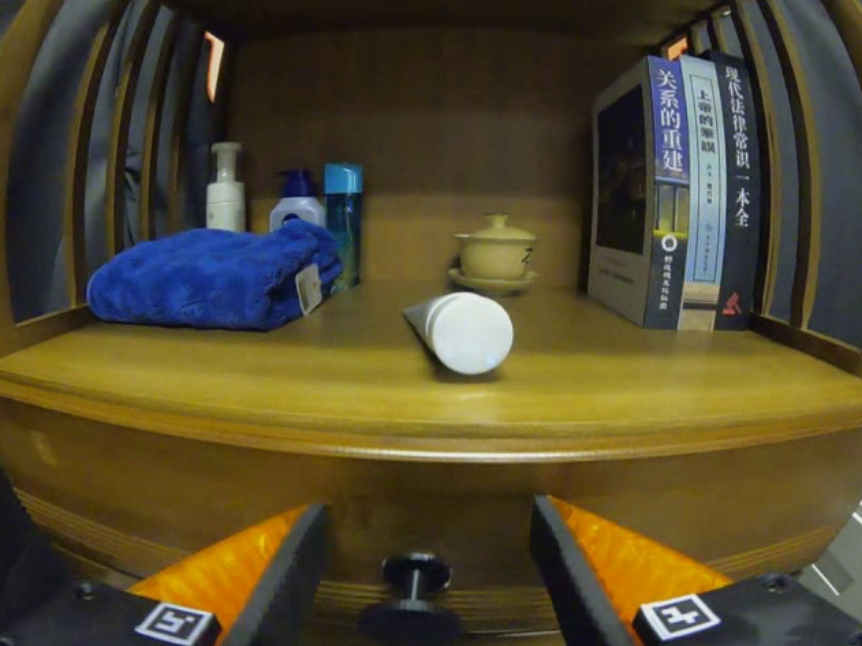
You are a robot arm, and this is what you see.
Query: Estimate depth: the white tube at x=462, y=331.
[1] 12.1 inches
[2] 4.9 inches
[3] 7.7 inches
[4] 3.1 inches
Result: [3] 7.7 inches
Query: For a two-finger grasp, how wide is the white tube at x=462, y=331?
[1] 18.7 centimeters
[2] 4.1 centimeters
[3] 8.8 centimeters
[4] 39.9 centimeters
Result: [2] 4.1 centimeters
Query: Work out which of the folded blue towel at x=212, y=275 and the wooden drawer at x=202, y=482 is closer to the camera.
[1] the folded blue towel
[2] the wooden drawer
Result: [2] the wooden drawer
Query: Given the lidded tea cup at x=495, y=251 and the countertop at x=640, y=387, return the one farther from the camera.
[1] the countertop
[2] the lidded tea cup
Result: [2] the lidded tea cup
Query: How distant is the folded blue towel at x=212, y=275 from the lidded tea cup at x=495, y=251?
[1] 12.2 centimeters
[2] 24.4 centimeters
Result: [2] 24.4 centimeters
